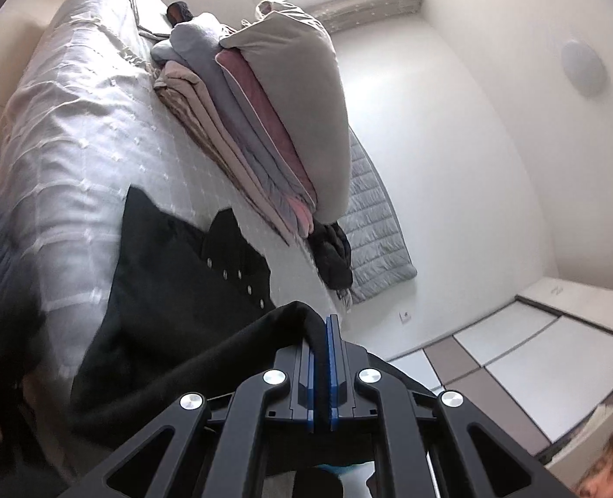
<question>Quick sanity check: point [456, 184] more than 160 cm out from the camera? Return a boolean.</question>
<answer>true</answer>
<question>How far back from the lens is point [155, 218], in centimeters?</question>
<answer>around 34.0 cm</answer>
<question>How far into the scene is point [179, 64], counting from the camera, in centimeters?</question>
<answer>around 51.7 cm</answer>
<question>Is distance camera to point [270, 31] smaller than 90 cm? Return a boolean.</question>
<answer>true</answer>
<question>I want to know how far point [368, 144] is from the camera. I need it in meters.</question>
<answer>around 2.214 m</answer>
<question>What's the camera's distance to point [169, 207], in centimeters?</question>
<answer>around 44.8 cm</answer>
